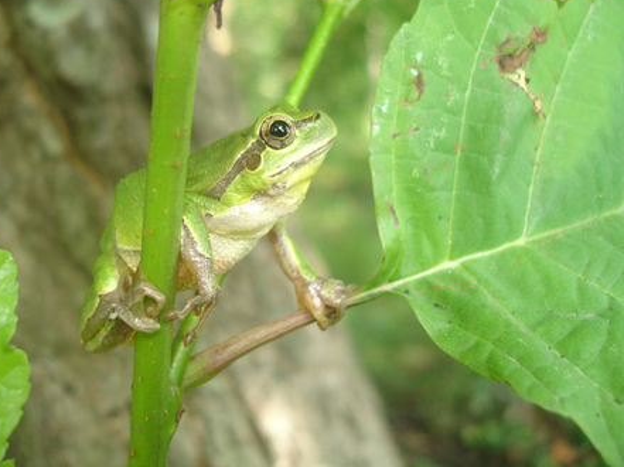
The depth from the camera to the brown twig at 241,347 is 10 cm.
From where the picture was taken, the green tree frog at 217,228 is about 13 cm away.
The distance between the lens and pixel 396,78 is 10 cm.
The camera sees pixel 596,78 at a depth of 11 cm.
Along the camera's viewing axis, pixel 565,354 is 10 cm out.
